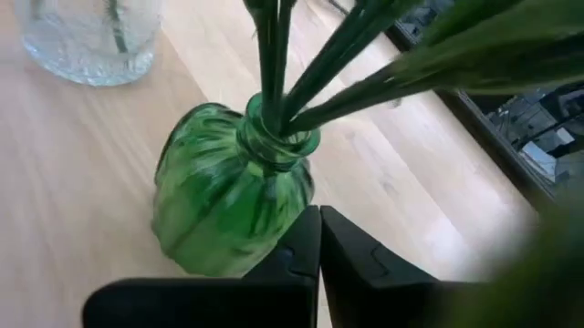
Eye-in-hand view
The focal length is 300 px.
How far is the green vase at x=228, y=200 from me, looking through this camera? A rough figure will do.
Around 0.10 metres.
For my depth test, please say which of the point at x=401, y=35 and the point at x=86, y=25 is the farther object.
The point at x=401, y=35.
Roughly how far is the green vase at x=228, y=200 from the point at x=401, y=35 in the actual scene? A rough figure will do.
Around 0.38 metres.
